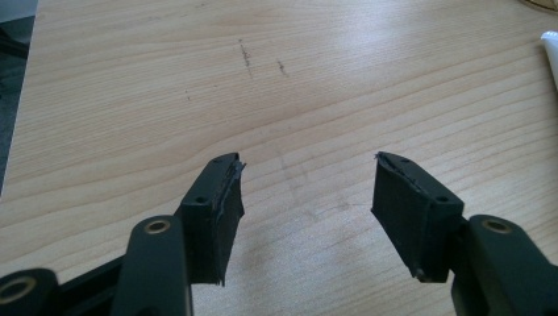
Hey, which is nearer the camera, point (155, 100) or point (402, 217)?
point (402, 217)

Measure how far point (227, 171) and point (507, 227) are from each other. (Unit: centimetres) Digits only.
7.3

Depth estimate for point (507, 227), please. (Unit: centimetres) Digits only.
6.5

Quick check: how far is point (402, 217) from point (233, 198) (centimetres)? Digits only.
5.2

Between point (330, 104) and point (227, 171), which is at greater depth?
point (330, 104)

